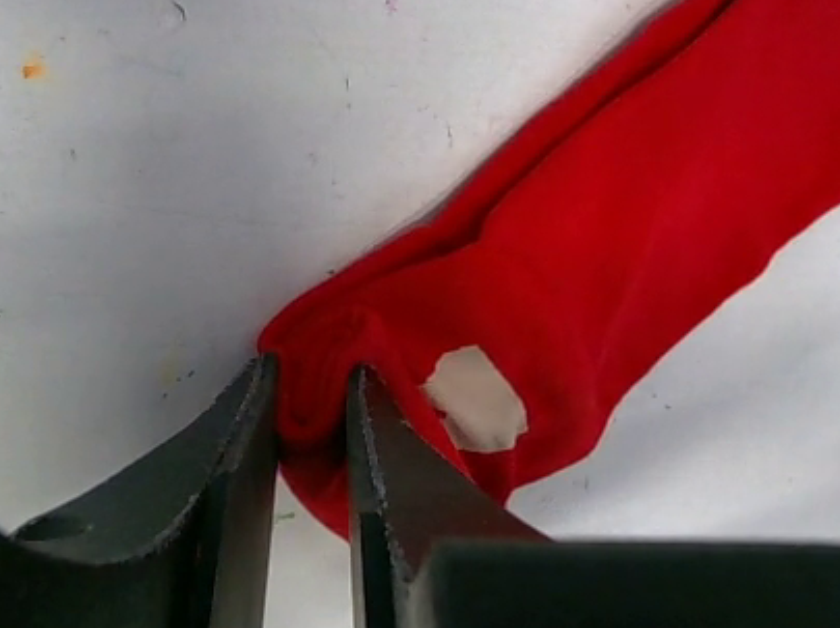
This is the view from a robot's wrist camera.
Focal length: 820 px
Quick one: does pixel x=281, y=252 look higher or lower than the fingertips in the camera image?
higher
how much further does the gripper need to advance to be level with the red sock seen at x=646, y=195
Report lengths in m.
0.045
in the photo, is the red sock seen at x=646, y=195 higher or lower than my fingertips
higher
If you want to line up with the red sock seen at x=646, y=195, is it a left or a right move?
right
